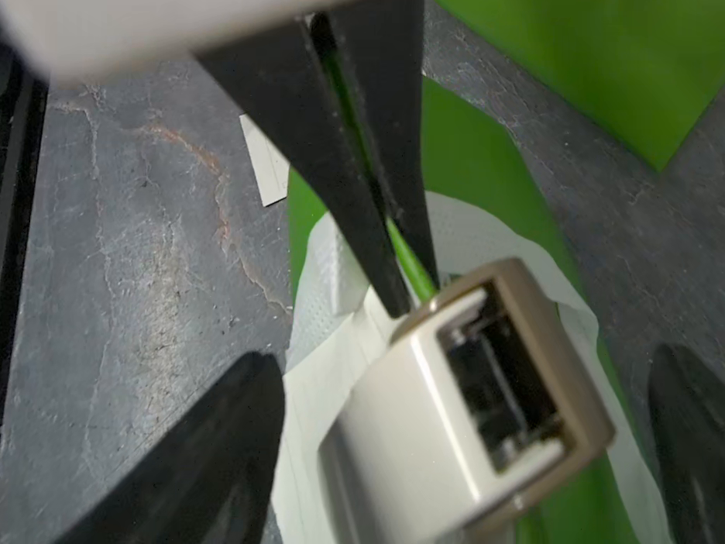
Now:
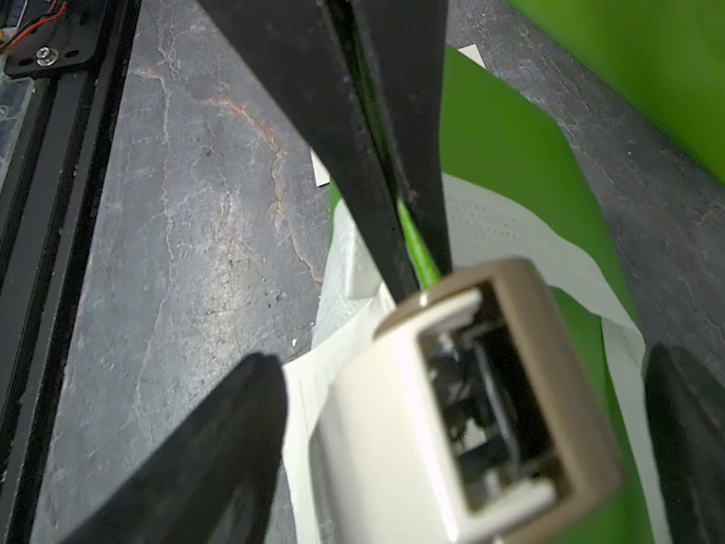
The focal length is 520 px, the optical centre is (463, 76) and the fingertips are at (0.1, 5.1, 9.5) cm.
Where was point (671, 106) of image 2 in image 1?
[602, 97]
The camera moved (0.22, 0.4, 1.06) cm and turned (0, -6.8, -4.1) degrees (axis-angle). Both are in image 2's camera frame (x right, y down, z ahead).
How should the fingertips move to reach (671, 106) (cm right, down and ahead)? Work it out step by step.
Match in image 1: (602, 97)
Lens distortion: small
Corrected for the turn = (602, 97) rotated by (0, 6.8, 4.1) degrees = (669, 110)
Disparity in y = 110 - 106 = 4 px, too small to triangulate
Estimated depth ~ 31.9 cm
Right of the camera = (x - centre x) * depth / focal length = (671 - 463) * 31.9 / 520 = 12.8 cm
Down from the camera = (y - centre y) * depth / focal length = (106 - 76) * 31.9 / 520 = 1.8 cm
From the fingertips = (right, down, depth) - fingertips = (12.8, 1.8, 31.9) - (0.1, 5.1, 9.5) = (12.7, -3.3, 22.4) cm
Would the fingertips close on that exact spot? no
